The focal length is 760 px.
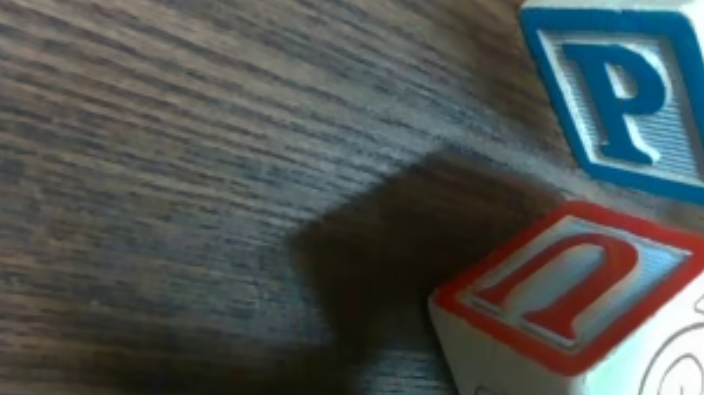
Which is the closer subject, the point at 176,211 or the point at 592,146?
the point at 176,211

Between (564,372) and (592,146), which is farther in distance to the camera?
(592,146)

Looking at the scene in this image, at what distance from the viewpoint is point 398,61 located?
0.094m

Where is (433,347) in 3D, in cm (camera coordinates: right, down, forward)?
(1.2, 2.1, 10.6)

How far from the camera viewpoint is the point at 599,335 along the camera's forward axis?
0.268ft

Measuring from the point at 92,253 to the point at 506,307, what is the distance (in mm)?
47

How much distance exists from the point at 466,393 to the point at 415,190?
0.030 m

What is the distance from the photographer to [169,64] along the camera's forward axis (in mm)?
82

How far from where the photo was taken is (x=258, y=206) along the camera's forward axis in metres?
0.089

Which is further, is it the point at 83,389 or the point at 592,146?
the point at 592,146

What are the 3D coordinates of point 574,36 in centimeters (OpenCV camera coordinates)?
(2.8, -2.1, 9.5)

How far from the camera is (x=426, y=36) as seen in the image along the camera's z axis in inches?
3.75

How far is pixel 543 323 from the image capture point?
8.8cm

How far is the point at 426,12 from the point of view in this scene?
3.72 inches

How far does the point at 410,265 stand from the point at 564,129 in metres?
0.031

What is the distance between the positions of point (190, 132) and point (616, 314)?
0.051 m

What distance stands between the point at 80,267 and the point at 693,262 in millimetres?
67

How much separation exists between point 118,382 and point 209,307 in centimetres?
1.2

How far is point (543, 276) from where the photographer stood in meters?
0.096

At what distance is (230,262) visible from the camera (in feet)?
0.293

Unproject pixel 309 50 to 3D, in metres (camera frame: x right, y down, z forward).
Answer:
(-0.004, -0.016, 0.089)
